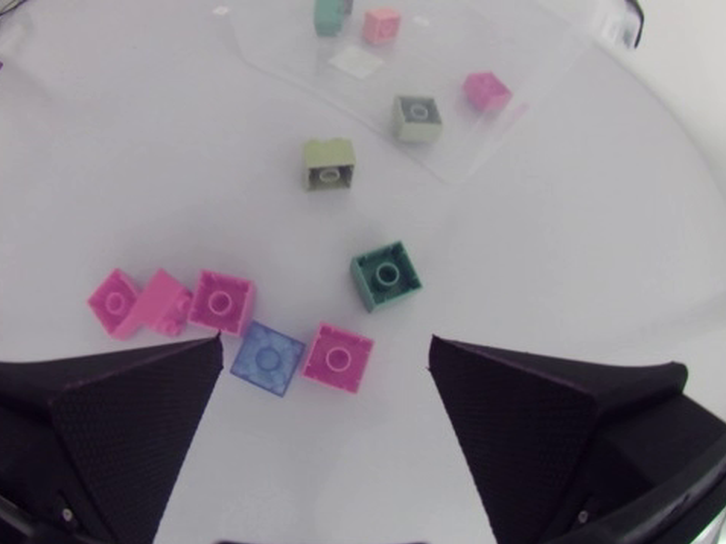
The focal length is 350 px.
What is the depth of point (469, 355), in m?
0.08
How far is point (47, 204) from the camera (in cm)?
22.1
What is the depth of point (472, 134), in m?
0.19
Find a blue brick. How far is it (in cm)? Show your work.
Position in the image: (271, 352)
Edge pixels: (242, 347), (295, 371)
Span in the image = sqrt((295 - 242)^2 + (371 - 347)^2) = 58 px
Physical span ≈ 3.1 cm
Depth = focal length * physical span / span in the image = 350 * 3.1 / 58 = 18.7 cm
